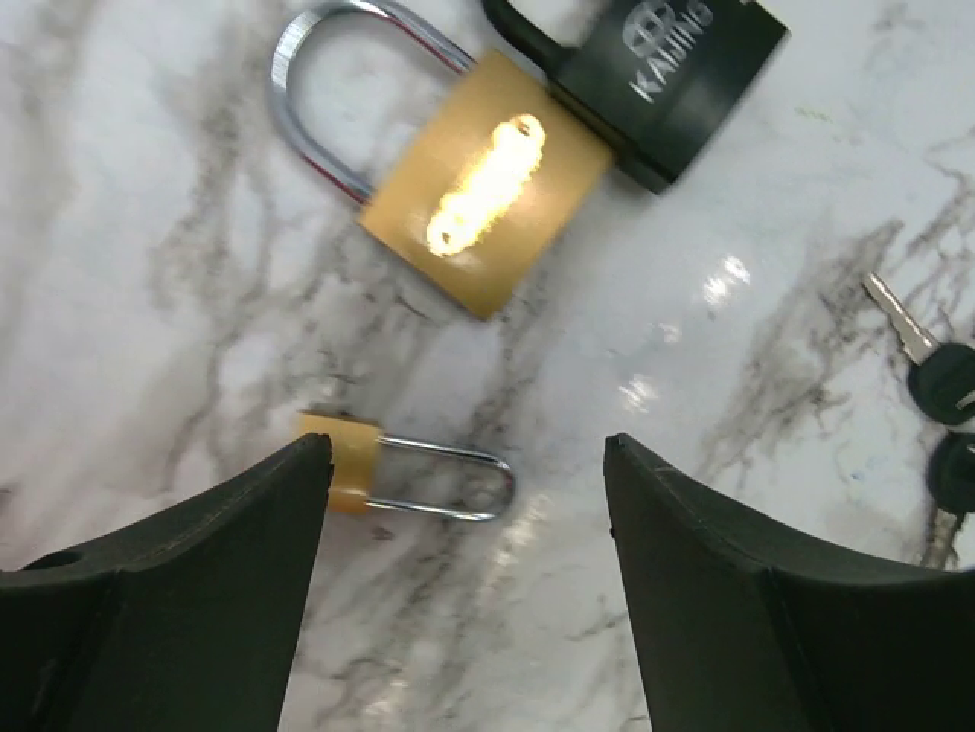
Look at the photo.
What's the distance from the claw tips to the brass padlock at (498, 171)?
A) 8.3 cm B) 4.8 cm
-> A) 8.3 cm
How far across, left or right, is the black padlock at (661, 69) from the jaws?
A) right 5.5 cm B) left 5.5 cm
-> A) right 5.5 cm
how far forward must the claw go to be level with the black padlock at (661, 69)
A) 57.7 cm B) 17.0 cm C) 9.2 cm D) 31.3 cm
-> C) 9.2 cm
